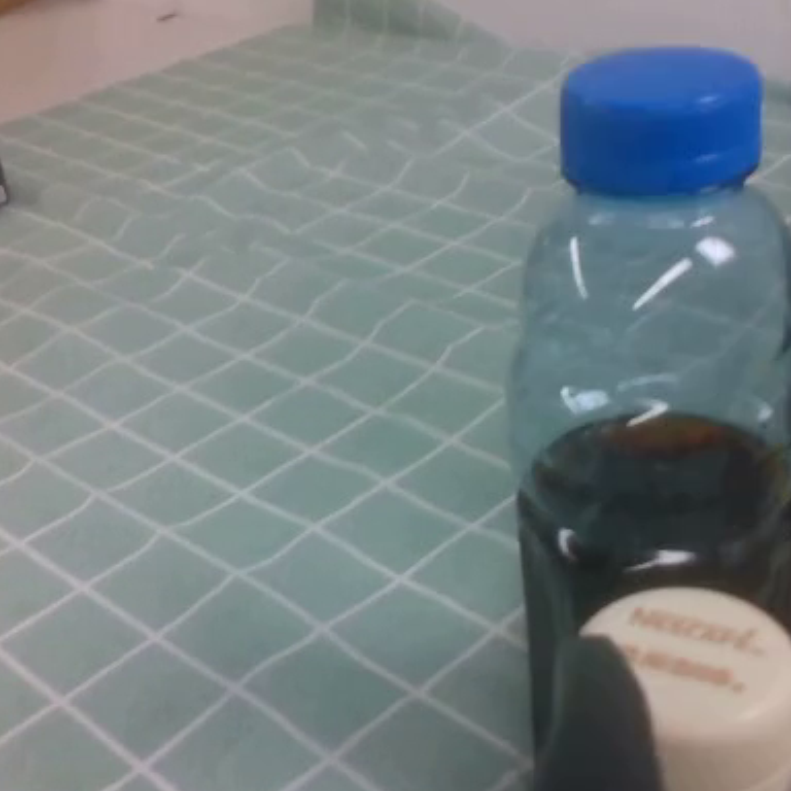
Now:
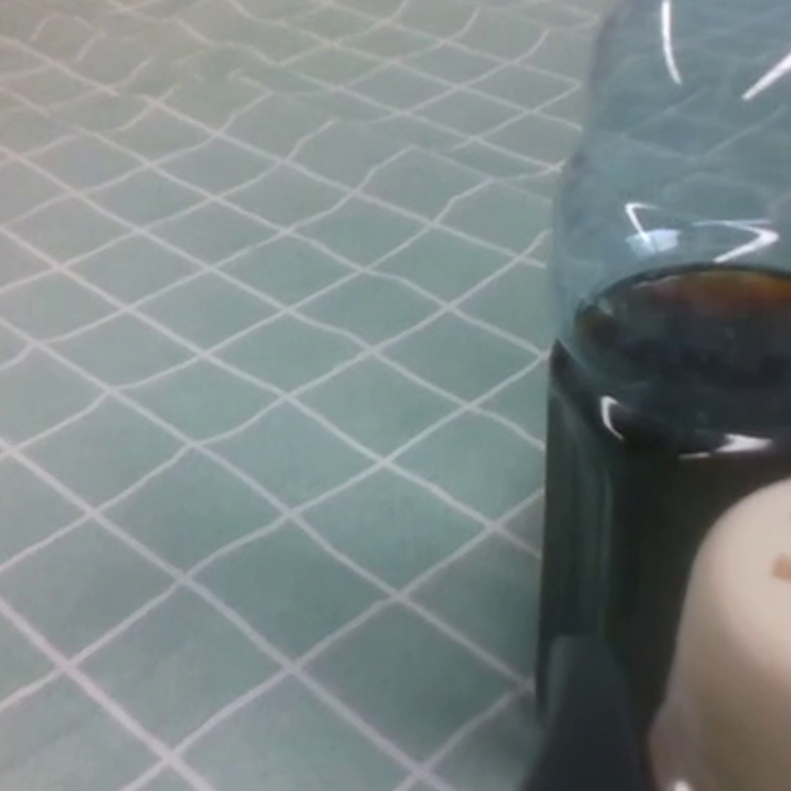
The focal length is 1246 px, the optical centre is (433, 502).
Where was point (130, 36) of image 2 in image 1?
[161, 212]
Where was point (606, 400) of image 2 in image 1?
[563, 531]
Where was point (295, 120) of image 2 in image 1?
[310, 281]
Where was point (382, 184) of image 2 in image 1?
[388, 334]
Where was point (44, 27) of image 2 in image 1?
[84, 209]
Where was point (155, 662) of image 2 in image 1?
[215, 759]
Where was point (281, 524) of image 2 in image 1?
[314, 637]
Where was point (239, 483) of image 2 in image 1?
[278, 603]
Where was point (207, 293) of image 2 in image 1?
[241, 440]
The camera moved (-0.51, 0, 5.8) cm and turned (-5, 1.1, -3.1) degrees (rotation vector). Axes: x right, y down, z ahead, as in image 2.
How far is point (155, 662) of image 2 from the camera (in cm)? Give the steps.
In image 1: (215, 759)
Lens distortion: small
With the camera's turn undone = (215, 759) rotated by (5, -1.1, 3.1) degrees = (183, 636)
Disparity in x = 183 - 155 = 28 px
Pixels from centre = 183 - 433 = -250 px
Depth = (focal length * move right - pixels from centre * move ahead) / disparity = (1246 * (-0.51) - (-250) * 5.8) / 28 = (-635.46 - (-1450)) / 28 = 814.54 / 28 = 29.1 cm
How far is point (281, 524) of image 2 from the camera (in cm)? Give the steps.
In image 1: (314, 637)
Lens distortion: small
With the camera's turn undone = (314, 637) rotated by (5, -1.1, 3.1) degrees = (286, 521)
Disparity in x = 286 - 281 = 5 px, too small to triangulate
Estimated depth ≈ 32.8 cm
